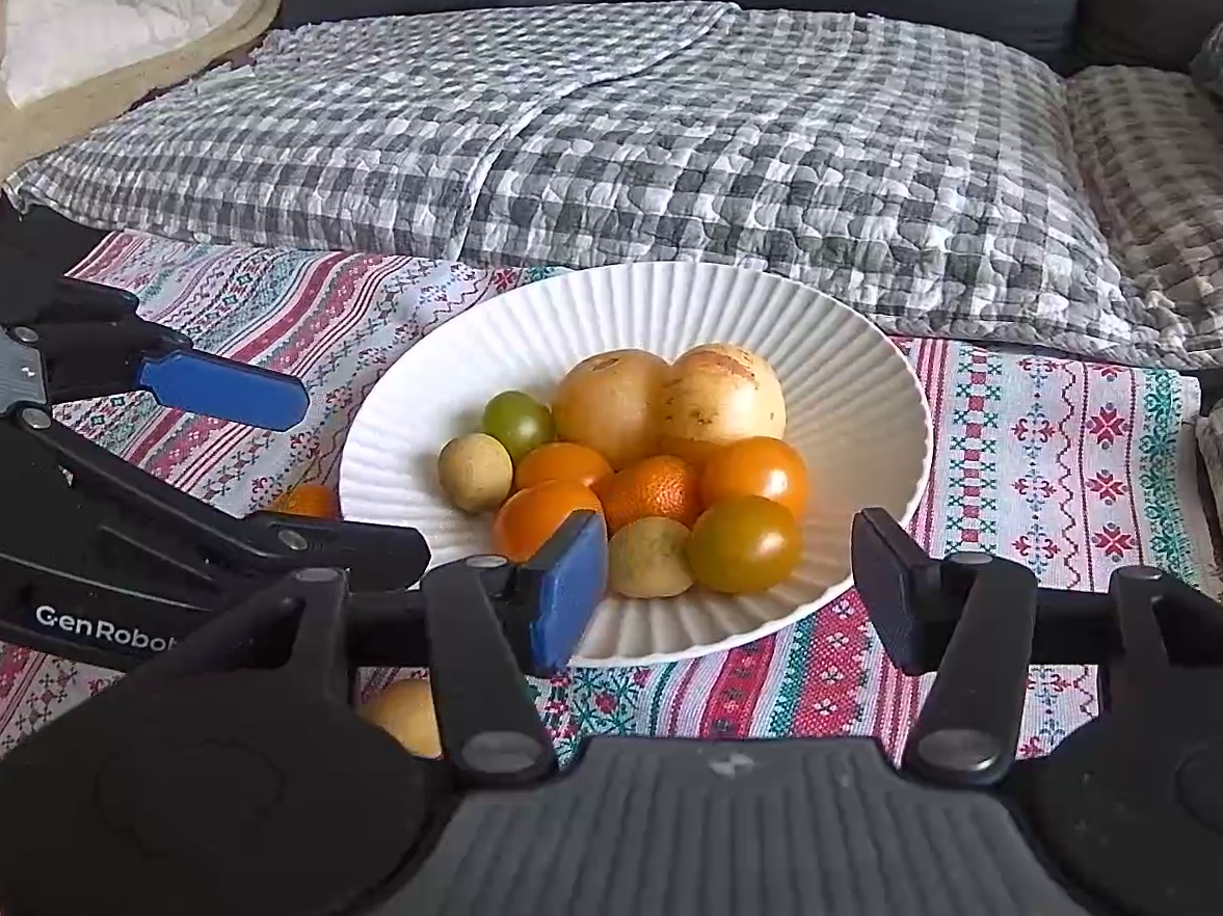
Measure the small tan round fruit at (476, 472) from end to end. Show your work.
Physical size ~ 2.7 cm
Edge pixels: (464, 436), (488, 509)
Apparent size = sqrt((488 - 464)**2 + (509 - 436)**2) = 77 px
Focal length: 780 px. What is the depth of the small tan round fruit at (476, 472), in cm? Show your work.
Distance = focal length * physical size / apparent size = 780 * 2.7 / 77 = 27.4 cm
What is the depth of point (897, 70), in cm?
61.7
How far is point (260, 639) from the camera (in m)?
0.070
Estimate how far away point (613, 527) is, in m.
0.236
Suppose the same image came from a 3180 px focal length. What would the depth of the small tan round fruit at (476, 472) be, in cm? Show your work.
Distance = focal length * physical size / apparent size = 3180 * 2.7 / 77 = 111.5 cm
